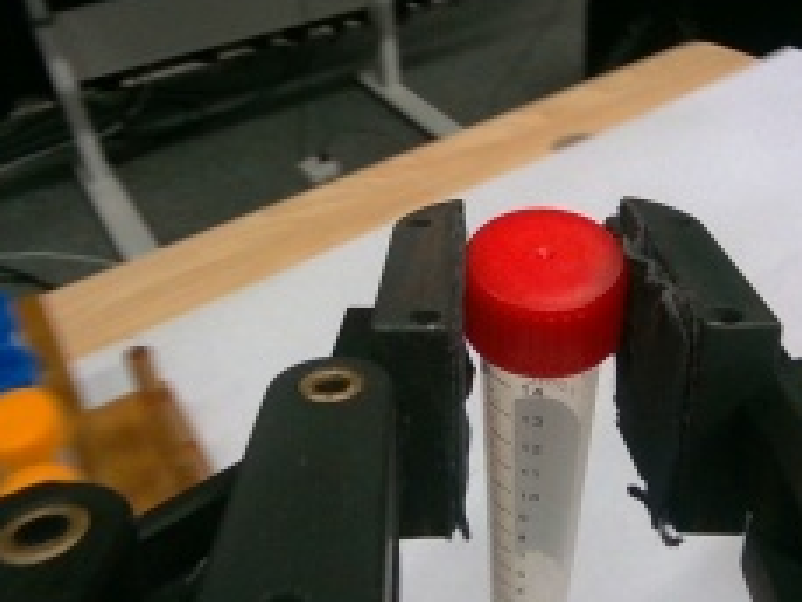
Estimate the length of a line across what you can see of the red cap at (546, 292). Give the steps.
Physical size ~ 2.0 cm
Endpoints: (546, 211), (546, 376)
Apparent size = 376 - 211 = 165 px
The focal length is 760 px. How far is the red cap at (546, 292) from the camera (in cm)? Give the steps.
Distance from the camera = focal length * physical size / apparent size = 760 * 2.0 / 165 = 9.2 cm
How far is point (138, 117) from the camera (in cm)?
192.6
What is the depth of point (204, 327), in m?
0.412
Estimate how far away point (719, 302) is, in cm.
7.4
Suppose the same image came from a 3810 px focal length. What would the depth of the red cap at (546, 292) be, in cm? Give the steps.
Distance from the camera = focal length * physical size / apparent size = 3810 * 2.0 / 165 = 46.2 cm
